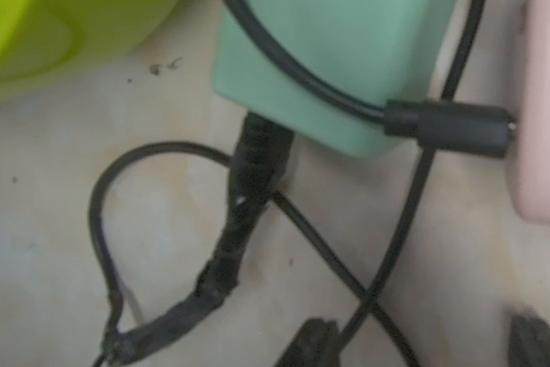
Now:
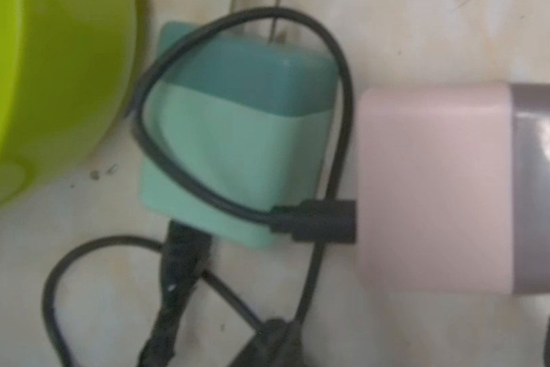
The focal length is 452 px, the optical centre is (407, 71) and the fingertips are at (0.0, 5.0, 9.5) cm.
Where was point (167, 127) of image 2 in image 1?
out of view
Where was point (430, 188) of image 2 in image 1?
out of view
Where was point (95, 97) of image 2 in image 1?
out of view
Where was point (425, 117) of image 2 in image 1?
out of view
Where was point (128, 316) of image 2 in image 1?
[183, 236]
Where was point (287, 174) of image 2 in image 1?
[408, 59]
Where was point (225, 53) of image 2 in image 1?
out of view
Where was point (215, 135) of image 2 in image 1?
out of view
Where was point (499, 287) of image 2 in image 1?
out of view
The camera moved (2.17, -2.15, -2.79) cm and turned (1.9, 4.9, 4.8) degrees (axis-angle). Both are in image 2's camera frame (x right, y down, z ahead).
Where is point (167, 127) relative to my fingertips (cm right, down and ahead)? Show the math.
Match in image 1: out of view, so can't triangulate
Estimated depth ≈ 10.8 cm
Right of the camera ≈ -5.8 cm
Down from the camera ≈ 1.2 cm
From the fingertips = (right, down, depth) - fingertips = (-5.8, 1.2, 10.8) - (0.0, 5.0, 9.5) = (-5.8, -3.8, 1.3) cm
Would closing now pinch that exact spot? no
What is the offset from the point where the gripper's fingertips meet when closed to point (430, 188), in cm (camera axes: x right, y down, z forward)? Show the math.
Match in image 1: out of view, so can't triangulate
Estimated depth ≈ 9.3 cm
Right of the camera = (x - centre x) · depth / focal length = (430 - 407) · 9.3 / 452 = 0.5 cm
Down from the camera = (y - centre y) · depth / focal length = (188 - 71) · 9.3 / 452 = 2.4 cm
From the fingertips = (right, down, depth) - fingertips = (0.5, 2.4, 9.3) - (0.0, 5.0, 9.5) = (0.5, -2.6, -0.2) cm
Would closing now pinch that exact spot? no
